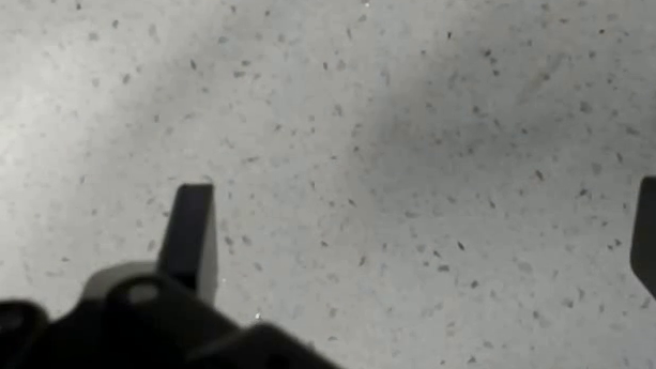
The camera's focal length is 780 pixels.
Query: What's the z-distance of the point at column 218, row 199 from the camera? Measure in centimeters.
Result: I'd estimate 23.1cm.
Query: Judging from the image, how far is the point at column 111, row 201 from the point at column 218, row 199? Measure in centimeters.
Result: Roughly 3.3cm.
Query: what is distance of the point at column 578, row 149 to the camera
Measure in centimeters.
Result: The point at column 578, row 149 sits about 22.4cm away.
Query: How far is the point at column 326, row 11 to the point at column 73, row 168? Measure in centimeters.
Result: About 8.9cm, straight-line.
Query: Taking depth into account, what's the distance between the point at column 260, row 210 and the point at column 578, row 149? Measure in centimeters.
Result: About 9.2cm apart.
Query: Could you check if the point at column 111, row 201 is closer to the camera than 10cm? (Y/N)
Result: N
